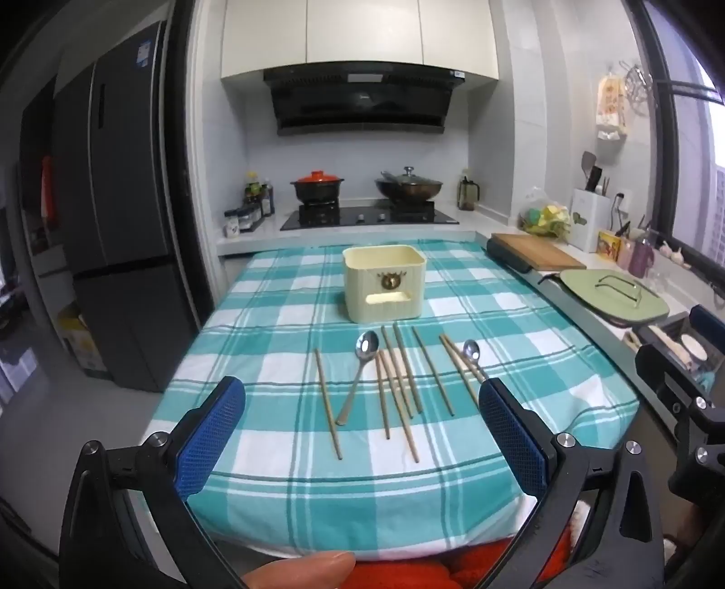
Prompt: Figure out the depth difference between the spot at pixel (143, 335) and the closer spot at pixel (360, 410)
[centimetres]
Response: 68.0cm

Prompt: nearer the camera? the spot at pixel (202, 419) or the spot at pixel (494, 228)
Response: the spot at pixel (202, 419)

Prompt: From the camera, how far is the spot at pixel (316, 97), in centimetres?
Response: 104.8cm

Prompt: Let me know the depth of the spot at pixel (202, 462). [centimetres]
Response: 6.8cm

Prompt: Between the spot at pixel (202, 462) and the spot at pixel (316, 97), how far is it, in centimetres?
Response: 141.0cm

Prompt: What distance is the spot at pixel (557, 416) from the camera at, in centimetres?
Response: 31.9cm

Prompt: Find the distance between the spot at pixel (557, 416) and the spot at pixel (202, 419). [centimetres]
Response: 44.6cm

